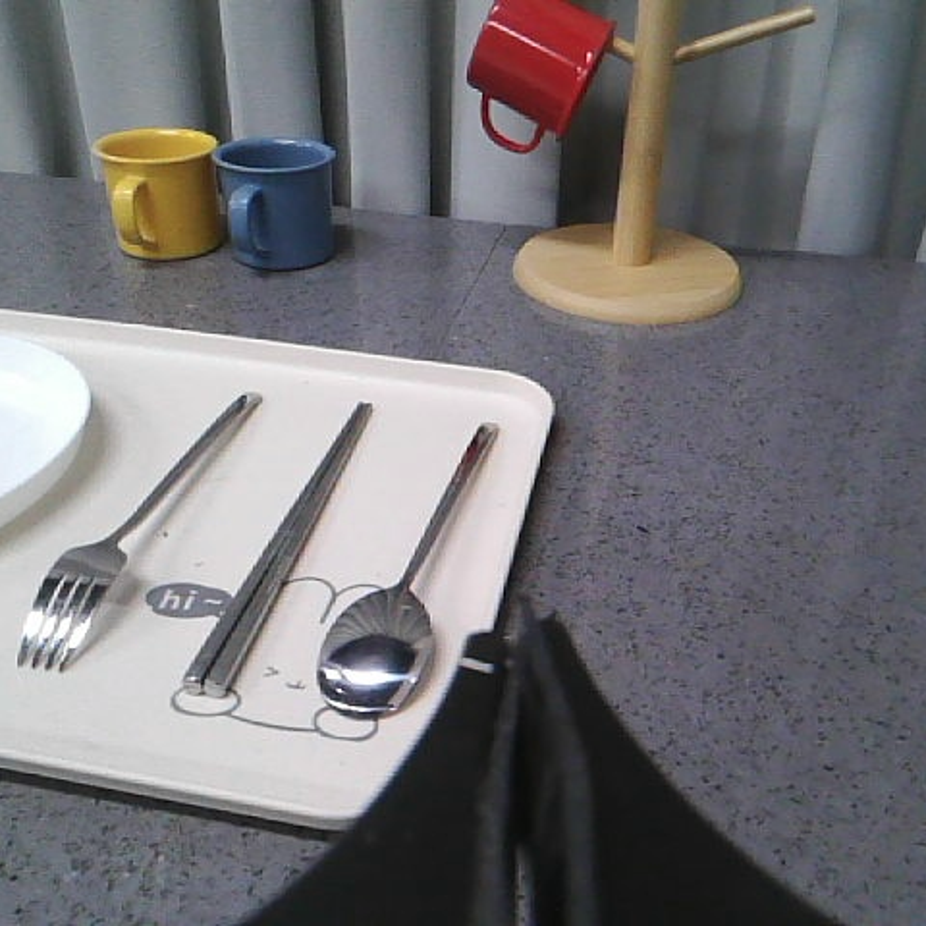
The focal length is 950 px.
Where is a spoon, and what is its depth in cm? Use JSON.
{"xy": [375, 664], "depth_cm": 31.4}
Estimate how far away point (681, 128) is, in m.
0.675
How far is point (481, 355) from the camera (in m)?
0.526
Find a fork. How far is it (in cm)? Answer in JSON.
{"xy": [81, 573], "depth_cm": 33.4}
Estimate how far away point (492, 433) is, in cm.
44.8
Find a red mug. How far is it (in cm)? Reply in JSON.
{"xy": [537, 56], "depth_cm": 54.7}
